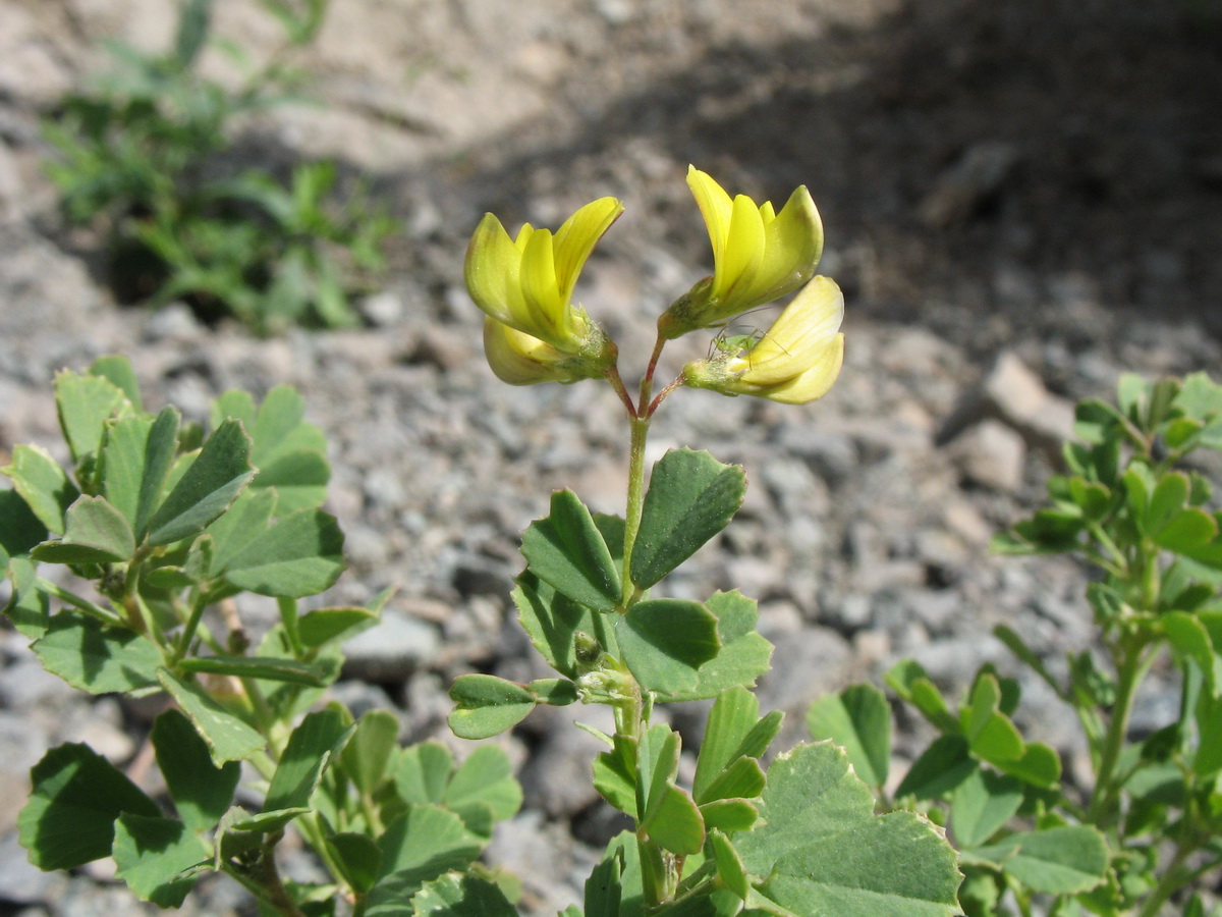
Report the depth value at the green stem at [634, 497].
=> roughly 3.5 in
Tell me the distance from the camera to the yellow flower at [746, 255].
=> roughly 3.5 in
Range to the flower cluster at [715, 300]?
=> roughly 3.5 in
Tell me the distance from the camera to the yellow petal at [788, 249].
=> roughly 3.5 in
How far from the yellow flower at [746, 255] is the yellow petal at [788, 249]?
=> roughly 0.1 in
farther from camera: point [278, 562] or point [1094, 464]?
=> point [1094, 464]
Along the viewing direction, how far away is point [542, 602]?
=> roughly 3.7 in
